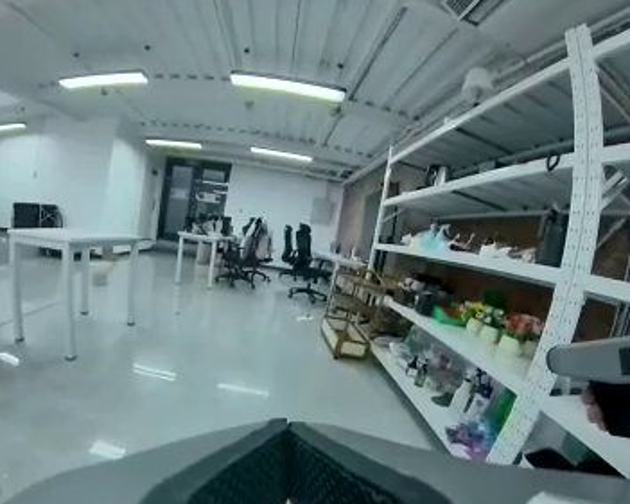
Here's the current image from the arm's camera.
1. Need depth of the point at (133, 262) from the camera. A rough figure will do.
191 cm
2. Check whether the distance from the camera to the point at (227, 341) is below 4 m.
Yep
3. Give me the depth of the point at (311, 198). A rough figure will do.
597 cm
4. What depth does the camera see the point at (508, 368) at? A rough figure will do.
94 cm
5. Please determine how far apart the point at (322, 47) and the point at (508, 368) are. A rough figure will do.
310 cm
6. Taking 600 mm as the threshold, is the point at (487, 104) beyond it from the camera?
Yep
